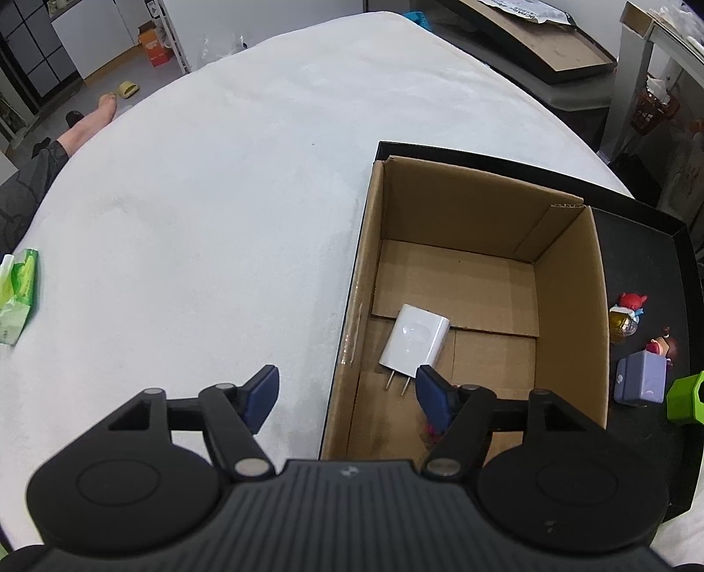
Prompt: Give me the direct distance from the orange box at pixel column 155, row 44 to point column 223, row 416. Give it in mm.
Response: 2144

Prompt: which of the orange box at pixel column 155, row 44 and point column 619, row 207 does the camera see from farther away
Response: orange box at pixel column 155, row 44

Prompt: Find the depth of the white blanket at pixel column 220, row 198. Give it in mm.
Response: 311

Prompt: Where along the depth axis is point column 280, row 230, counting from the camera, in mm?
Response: 288

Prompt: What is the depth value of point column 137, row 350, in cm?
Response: 25.2

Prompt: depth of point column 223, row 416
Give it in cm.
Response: 7.9

